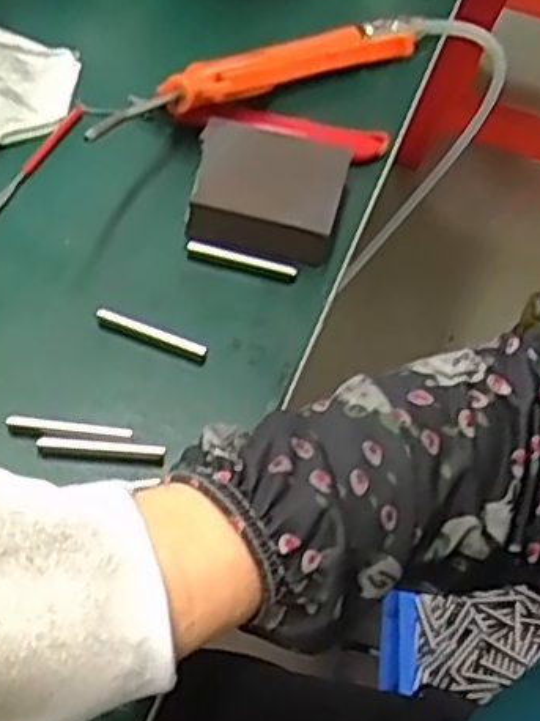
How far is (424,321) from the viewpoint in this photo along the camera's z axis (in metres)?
1.84

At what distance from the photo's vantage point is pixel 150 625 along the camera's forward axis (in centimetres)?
23.1

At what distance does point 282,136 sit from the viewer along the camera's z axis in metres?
0.53

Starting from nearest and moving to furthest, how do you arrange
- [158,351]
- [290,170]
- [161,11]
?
[158,351] < [290,170] < [161,11]

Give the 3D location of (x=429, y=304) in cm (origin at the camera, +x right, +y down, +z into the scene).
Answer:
(30.1, -10.3, 183.1)

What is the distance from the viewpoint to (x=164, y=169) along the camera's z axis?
524 mm

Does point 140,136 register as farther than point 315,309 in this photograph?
Yes

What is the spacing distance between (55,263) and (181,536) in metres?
0.26

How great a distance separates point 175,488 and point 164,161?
11.70 inches

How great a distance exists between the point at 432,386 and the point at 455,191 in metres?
1.43

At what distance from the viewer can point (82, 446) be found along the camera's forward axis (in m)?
0.40

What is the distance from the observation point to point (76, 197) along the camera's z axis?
0.50m

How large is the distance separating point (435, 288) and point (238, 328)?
1.41 meters

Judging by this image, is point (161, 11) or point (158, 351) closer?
point (158, 351)

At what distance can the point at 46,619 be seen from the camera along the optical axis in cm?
21.9

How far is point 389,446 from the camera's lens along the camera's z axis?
296 mm

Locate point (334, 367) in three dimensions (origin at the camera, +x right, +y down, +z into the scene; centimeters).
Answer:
(11.8, 1.9, 177.1)

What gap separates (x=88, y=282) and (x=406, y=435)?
0.23 meters

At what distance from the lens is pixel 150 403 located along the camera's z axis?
42.3 centimetres

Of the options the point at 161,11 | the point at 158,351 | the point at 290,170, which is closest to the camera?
the point at 158,351

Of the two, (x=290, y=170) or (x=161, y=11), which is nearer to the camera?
(x=290, y=170)

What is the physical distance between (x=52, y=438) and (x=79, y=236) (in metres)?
0.14

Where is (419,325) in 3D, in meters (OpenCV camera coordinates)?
(0.286, -0.063, 1.844)
